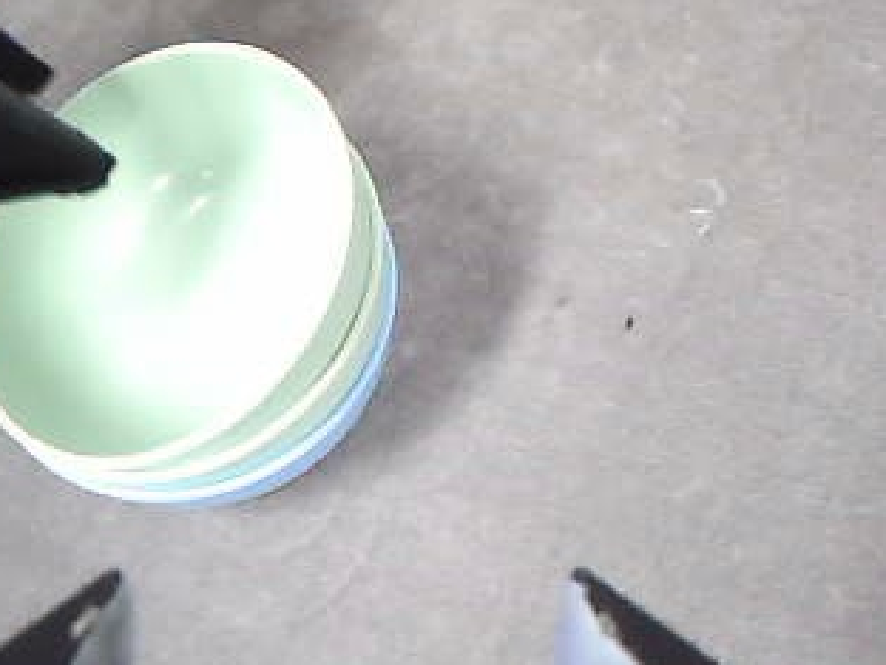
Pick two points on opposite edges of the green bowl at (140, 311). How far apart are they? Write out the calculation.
True size ≈ 13.9 cm
Edge pixels: (20, 439), (304, 77)
Size in the image = sqrt((304 - 20)^2 + (439 - 77)^2) = 460 px
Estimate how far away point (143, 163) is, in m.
0.43
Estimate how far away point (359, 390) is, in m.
0.40
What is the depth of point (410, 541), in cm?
41.1
